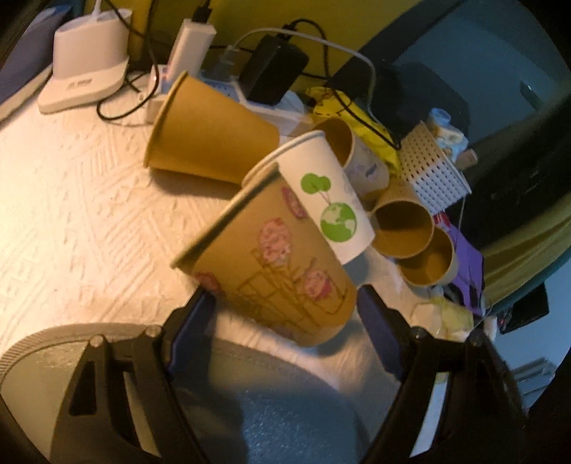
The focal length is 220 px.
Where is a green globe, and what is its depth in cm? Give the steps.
Location: (339, 223)
Edge pixels: (338, 202), (338, 241)
Apparent span = 241 − 202 = 39 px
Physical span ≈ 2.3 cm
Depth = focal length × physical span / apparent span = 220 × 2.3 / 39 = 13.0 cm
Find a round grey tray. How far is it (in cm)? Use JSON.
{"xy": [250, 410], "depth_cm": 9.3}
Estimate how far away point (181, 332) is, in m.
0.073
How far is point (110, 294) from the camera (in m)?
0.087
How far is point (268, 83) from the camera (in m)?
0.170
